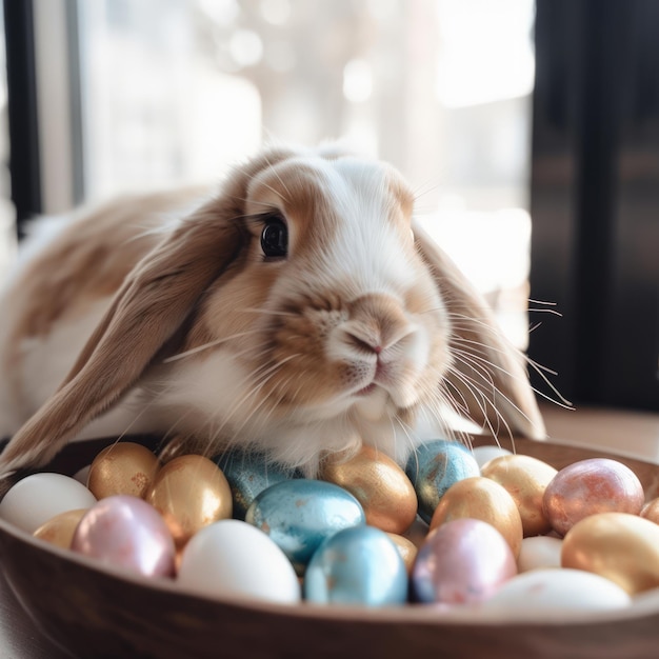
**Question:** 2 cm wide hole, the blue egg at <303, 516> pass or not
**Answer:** no

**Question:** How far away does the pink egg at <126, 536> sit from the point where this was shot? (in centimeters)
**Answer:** approximately 45.1 cm

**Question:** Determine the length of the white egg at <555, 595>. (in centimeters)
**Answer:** approximately 5.0 cm

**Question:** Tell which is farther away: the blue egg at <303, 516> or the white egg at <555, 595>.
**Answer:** the blue egg

